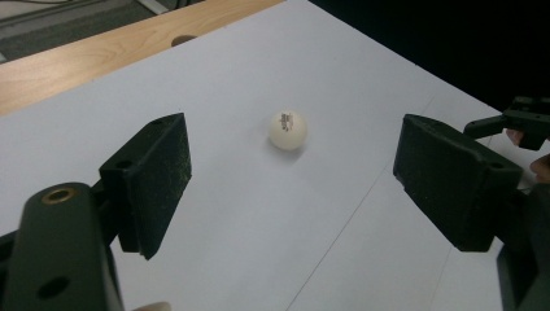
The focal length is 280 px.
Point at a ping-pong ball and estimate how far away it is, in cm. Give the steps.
Location: (289, 126)
Edges: (287, 110), (287, 149)
Apparent span = 149 - 110 = 39 px
True span ≈ 3.8 cm
Depth = focal length · true span / apparent span = 280 · 3.8 / 39 = 27.3 cm
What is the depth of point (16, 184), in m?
0.224
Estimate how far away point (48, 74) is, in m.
0.326
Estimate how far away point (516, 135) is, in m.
0.311
